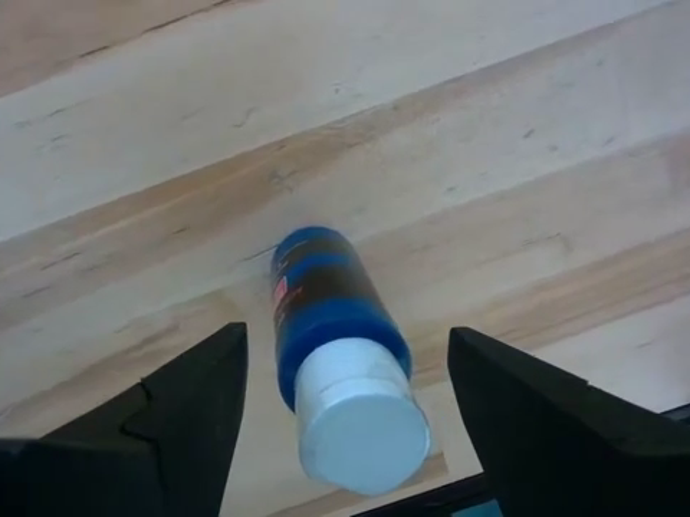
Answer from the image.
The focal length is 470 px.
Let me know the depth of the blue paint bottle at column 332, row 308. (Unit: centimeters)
Around 11.6cm
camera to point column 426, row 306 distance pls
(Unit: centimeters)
Around 19.8cm
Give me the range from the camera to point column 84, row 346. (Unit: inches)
Around 7.0in
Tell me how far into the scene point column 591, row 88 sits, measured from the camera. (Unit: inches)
Around 7.0in
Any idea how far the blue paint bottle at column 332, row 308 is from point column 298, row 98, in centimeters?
Around 8.2cm
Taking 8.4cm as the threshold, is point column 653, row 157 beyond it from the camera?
Yes
